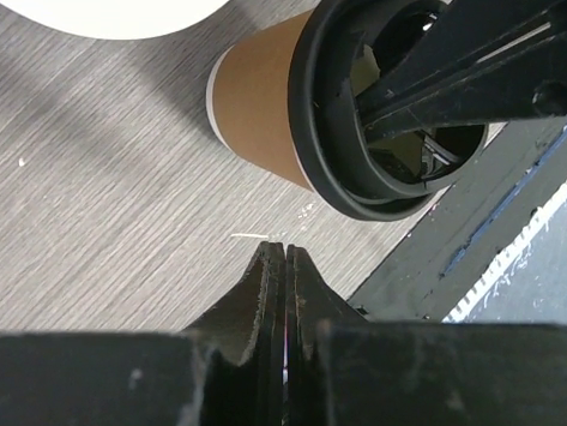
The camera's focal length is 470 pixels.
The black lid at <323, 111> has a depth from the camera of 145 millimeters.
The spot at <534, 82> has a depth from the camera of 103 millimeters.
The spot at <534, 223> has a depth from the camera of 420 millimeters.
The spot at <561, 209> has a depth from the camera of 434 millimeters.
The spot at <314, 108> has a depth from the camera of 145 millimeters.
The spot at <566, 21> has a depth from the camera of 93 millimeters.
